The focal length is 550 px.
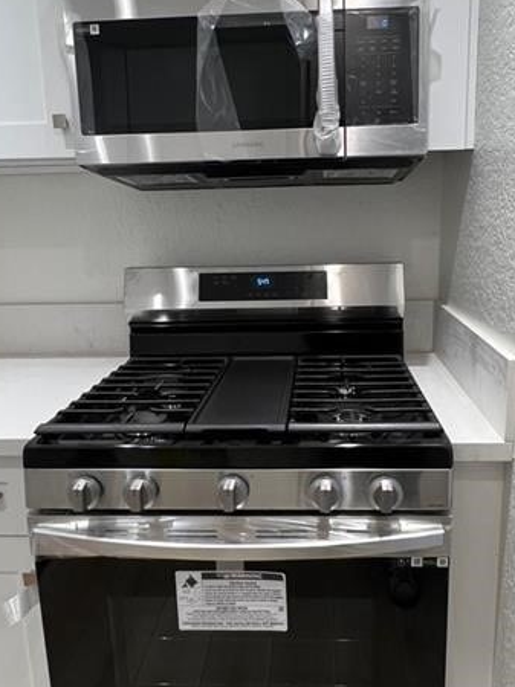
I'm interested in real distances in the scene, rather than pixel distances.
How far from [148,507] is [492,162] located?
931mm

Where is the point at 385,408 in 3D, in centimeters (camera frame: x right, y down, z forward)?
(25, 12, 105)

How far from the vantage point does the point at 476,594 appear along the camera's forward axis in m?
1.09

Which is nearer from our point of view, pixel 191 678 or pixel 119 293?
pixel 191 678

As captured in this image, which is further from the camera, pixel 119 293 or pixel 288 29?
pixel 119 293

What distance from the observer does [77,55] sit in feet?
3.68

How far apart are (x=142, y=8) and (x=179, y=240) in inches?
24.8

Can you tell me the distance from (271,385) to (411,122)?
2.03ft

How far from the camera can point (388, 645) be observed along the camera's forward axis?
0.99 m

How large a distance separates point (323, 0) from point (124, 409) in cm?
88

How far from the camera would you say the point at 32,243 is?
166 cm

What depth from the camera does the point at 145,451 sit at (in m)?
0.97

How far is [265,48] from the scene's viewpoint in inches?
42.6

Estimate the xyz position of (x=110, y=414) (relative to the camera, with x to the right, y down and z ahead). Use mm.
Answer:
(-280, 135, 1096)

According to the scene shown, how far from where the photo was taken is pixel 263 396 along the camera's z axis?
1144mm

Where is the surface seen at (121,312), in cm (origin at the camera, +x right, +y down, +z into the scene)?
(-40, -10, 166)

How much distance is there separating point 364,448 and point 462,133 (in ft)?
2.41

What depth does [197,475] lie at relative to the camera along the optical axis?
3.18 ft

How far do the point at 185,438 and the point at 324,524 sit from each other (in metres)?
0.28

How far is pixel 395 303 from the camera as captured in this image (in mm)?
1450

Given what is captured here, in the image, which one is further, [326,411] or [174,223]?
[174,223]
